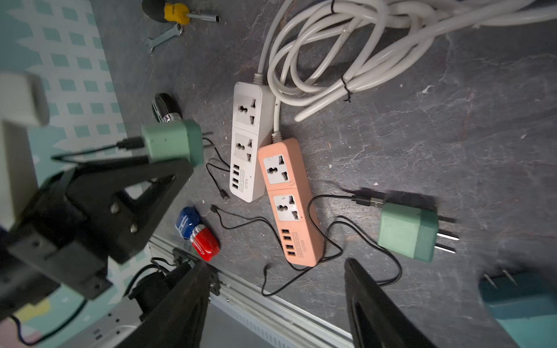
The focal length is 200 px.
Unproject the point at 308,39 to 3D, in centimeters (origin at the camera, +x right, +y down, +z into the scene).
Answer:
(3.8, -13.2, 21.2)

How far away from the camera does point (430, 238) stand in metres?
0.18

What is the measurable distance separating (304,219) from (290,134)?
4.19 inches

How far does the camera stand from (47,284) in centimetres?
14.2

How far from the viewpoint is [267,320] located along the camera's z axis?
393 mm

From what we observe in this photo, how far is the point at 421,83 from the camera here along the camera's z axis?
0.574 feet

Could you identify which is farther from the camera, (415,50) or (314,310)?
(314,310)

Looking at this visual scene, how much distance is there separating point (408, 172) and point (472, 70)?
9.0 cm

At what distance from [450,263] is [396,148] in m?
0.12

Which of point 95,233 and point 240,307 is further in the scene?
point 240,307

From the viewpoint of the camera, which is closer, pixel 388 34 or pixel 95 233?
pixel 95 233

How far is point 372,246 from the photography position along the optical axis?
9.06 inches

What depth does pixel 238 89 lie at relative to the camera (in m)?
0.26

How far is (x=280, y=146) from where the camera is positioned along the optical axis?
24.1 centimetres

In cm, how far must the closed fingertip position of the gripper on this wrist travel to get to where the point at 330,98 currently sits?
14.7

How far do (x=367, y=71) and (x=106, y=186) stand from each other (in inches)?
8.63

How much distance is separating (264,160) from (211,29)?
214 mm

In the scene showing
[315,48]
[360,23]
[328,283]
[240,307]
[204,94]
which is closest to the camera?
[360,23]

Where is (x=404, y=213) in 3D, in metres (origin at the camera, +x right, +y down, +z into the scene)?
(0.126, 0.040, 0.188)

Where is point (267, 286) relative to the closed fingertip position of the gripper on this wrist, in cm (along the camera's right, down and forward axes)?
(-1.4, 15.9, 27.5)

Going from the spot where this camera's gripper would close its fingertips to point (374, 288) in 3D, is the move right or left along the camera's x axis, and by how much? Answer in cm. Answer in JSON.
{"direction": "right", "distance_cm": 3.6}

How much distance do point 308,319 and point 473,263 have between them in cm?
24.8

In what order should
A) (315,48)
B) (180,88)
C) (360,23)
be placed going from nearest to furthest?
(360,23)
(315,48)
(180,88)

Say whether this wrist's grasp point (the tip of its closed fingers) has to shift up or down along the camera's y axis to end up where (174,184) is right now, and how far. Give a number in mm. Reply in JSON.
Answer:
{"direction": "up", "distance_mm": 37}

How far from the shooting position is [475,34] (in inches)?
5.91

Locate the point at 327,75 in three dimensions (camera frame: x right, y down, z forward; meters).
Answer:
(0.061, -0.098, 0.221)

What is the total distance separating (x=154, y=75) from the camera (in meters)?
0.43
